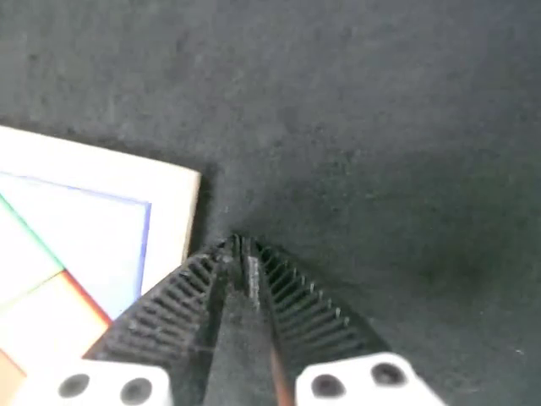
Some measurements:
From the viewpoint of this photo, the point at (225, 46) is 4 in away.
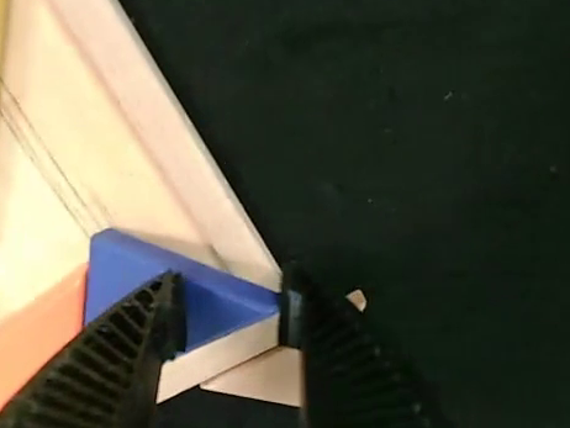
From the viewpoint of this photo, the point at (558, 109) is 5 in away.
